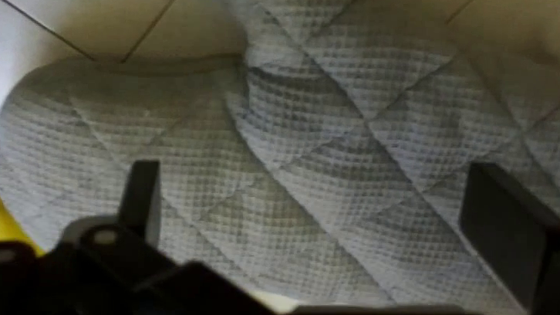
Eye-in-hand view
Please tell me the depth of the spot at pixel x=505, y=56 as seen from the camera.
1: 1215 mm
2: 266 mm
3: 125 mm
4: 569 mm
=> 2: 266 mm
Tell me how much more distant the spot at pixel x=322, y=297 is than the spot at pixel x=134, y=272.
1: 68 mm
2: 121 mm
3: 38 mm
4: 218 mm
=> 4: 218 mm
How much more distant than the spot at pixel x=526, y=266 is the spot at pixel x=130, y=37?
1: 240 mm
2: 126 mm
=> 2: 126 mm
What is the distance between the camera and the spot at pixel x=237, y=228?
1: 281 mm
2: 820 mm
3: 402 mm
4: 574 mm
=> 1: 281 mm
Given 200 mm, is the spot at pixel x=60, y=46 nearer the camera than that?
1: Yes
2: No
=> 2: No
